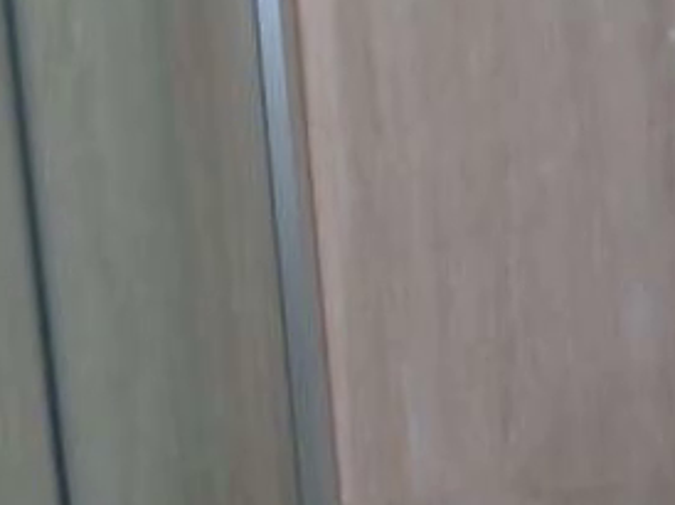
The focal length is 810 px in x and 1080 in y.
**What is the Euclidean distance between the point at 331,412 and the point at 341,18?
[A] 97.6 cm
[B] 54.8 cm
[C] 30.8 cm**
C

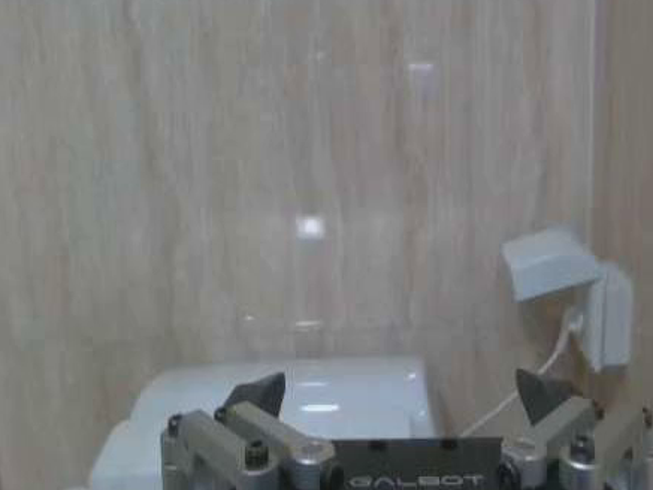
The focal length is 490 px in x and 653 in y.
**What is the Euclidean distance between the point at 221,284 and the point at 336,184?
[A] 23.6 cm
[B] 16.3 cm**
A

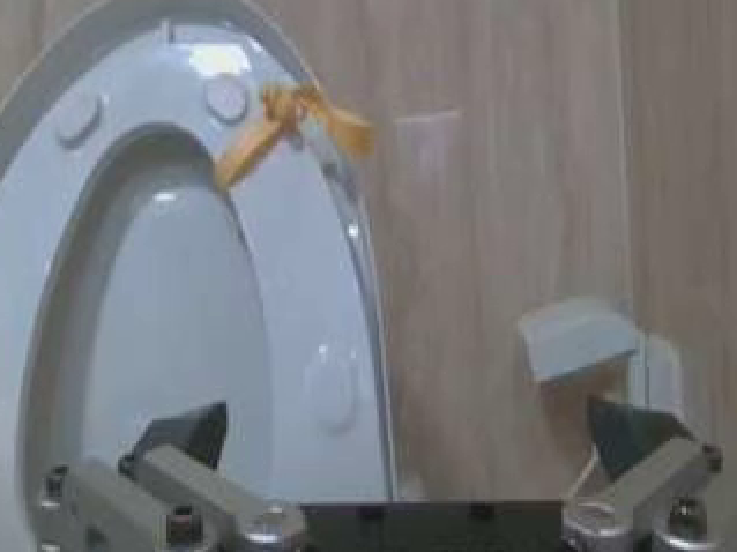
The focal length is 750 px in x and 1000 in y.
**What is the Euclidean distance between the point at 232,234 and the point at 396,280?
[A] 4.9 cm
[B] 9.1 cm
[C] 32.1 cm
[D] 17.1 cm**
C

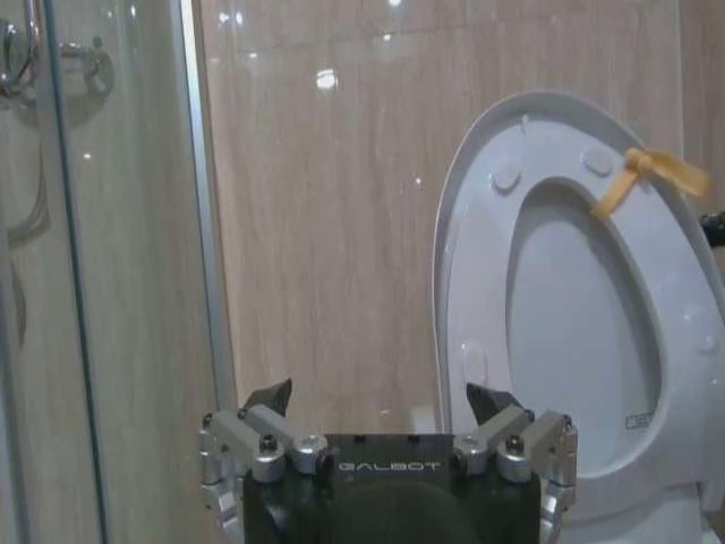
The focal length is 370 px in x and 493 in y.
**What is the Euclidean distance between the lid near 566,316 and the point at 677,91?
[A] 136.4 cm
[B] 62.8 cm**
B

